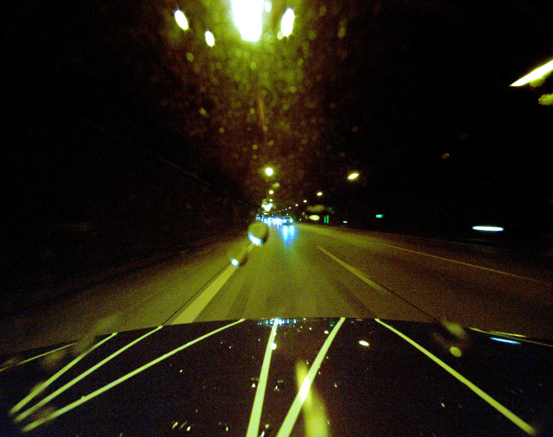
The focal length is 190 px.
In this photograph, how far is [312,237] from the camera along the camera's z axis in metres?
15.9

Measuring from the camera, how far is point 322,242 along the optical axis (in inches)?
510

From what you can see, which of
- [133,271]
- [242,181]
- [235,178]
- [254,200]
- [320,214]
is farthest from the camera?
[320,214]

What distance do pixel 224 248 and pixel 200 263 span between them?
153 inches

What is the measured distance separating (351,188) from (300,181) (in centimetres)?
743

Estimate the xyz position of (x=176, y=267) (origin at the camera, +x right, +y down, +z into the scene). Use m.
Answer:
(-3.76, 1.72, 7.22)

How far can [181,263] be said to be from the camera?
791 cm

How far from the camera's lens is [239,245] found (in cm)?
1268

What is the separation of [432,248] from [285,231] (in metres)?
15.9

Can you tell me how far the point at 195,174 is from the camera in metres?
12.3

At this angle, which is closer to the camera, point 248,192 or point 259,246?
point 259,246

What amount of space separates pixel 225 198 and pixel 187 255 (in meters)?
11.7

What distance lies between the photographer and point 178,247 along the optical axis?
407 inches

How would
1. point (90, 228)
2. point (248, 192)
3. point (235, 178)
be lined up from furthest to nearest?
point (248, 192), point (235, 178), point (90, 228)

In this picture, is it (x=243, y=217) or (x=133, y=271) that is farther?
(x=243, y=217)

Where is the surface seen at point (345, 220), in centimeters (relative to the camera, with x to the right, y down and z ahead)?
(1048, 5, 3008)

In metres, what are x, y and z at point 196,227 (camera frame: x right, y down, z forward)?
(-5.26, 0.47, 12.58)

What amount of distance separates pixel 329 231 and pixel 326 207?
19544 millimetres

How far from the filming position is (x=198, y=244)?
484 inches

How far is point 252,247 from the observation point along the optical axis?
11.3 m

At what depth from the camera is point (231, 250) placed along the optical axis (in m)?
10.7

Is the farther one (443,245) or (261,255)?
(443,245)

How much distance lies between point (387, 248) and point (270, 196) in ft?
74.1
